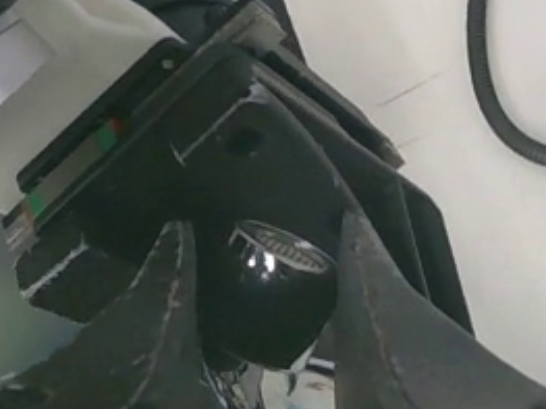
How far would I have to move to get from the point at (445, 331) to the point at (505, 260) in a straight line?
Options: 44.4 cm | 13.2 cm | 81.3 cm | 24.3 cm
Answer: 44.4 cm
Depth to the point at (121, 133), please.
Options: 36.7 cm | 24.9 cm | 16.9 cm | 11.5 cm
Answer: 16.9 cm
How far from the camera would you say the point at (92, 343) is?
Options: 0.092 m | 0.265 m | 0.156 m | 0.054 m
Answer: 0.092 m
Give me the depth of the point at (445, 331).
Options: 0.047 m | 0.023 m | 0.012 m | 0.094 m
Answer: 0.094 m
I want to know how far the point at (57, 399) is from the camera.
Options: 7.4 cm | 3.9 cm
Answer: 7.4 cm
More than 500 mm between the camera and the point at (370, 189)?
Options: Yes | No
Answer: No
